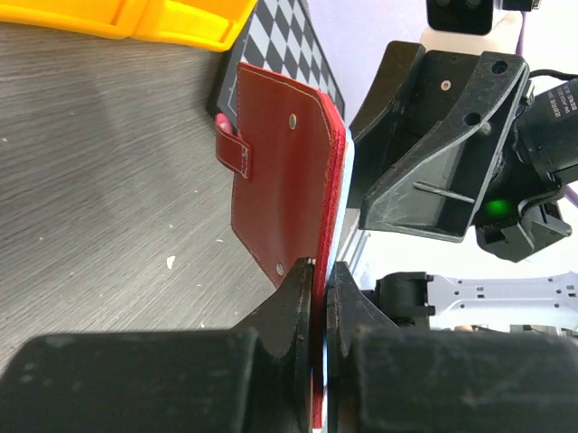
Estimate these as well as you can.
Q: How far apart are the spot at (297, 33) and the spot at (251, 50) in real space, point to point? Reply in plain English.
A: Roughly 15.9 centimeters in a straight line.
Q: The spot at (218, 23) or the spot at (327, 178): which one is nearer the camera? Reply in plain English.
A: the spot at (327, 178)
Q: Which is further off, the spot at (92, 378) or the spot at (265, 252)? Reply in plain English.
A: the spot at (265, 252)
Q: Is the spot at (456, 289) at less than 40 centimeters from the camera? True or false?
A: False.
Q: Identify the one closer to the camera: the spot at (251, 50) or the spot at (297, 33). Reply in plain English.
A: The closer one is the spot at (251, 50).
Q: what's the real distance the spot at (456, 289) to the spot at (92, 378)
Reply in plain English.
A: Approximately 52.5 centimeters.
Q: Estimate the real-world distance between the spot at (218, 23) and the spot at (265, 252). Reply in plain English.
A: 23.0 centimeters or so.
